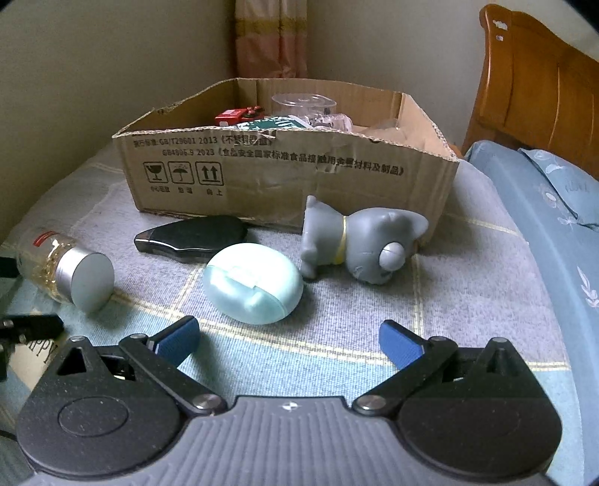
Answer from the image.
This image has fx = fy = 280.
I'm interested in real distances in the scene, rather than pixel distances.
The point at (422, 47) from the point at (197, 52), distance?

Straight line: 84.1 centimetres.

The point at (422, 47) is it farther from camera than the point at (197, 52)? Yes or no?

yes

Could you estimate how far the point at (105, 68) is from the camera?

32.3 centimetres from the camera.

